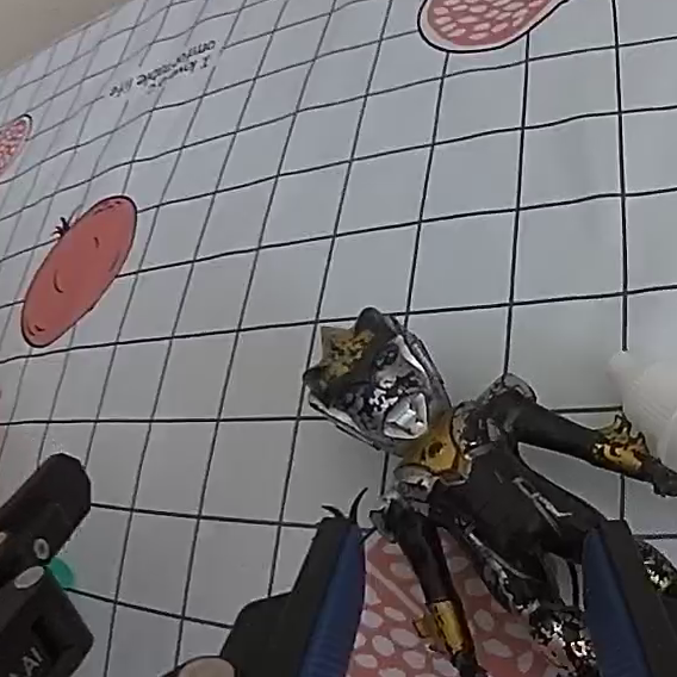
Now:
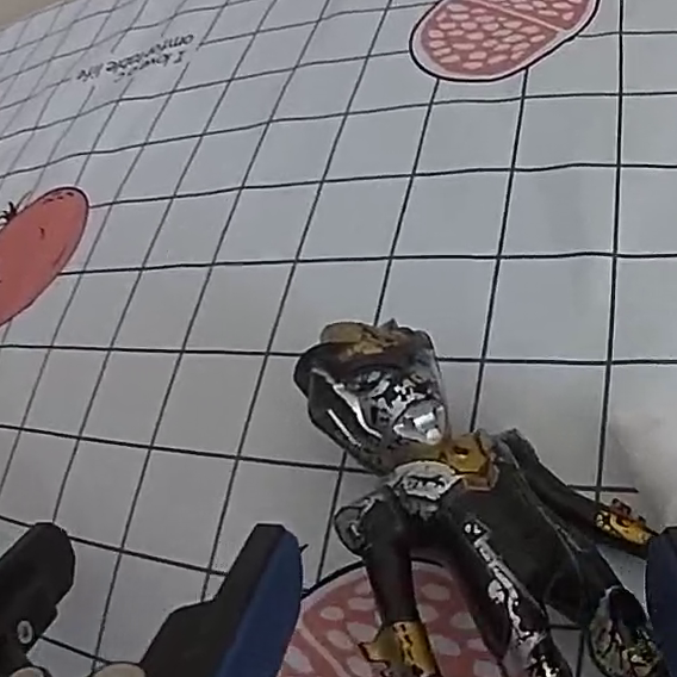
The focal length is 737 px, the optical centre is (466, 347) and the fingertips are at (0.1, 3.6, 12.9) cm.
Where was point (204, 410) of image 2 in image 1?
[263, 380]
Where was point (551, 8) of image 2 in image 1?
out of view
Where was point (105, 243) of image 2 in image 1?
[156, 243]
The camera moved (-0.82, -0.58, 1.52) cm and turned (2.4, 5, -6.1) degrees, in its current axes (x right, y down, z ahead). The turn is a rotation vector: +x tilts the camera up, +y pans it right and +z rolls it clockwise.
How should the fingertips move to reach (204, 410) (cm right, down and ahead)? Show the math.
Same point in image 1: (263, 380)
Lens distortion: too large to triangulate
Depth by eye ≈ 18.4 cm
Right of the camera ≈ -6.9 cm
Down from the camera ≈ 1.7 cm
From the fingertips = (right, down, depth) − fingertips = (-6.9, 1.7, 18.4) − (0.1, 3.6, 12.9) = (-7.0, -1.9, 5.5) cm
Between the fingers? no
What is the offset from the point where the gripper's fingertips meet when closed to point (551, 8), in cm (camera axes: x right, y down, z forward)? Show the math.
Same point in image 1: out of view, so can't triangulate
Depth by eye ≈ 23.0 cm
Right of the camera ≈ 2.9 cm
Down from the camera ≈ -11.5 cm
From the fingertips = (right, down, depth) − fingertips = (2.9, -11.5, 23.0) − (0.1, 3.6, 12.9) = (2.8, -15.1, 10.1) cm
Between the fingers? no
